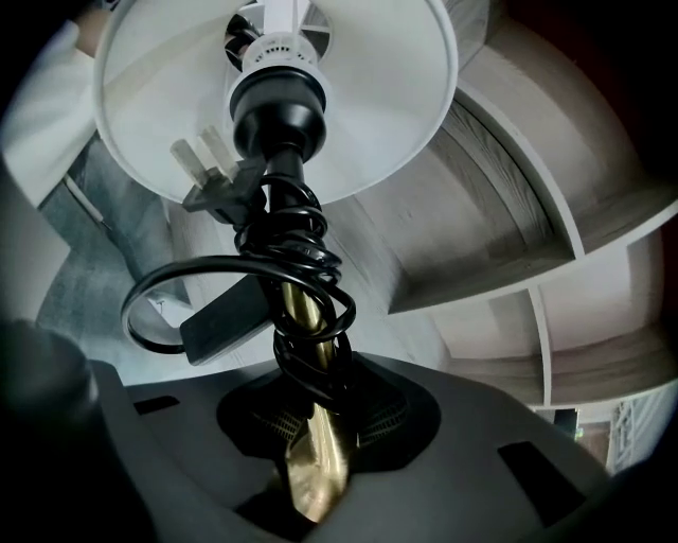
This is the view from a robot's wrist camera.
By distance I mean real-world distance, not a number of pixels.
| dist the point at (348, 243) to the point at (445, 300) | 24.3 cm. |
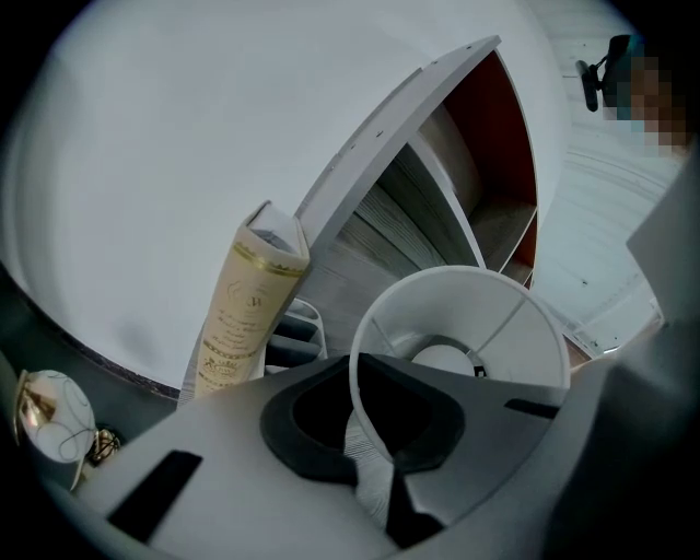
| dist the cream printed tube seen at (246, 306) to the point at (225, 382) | 8.9 cm. |
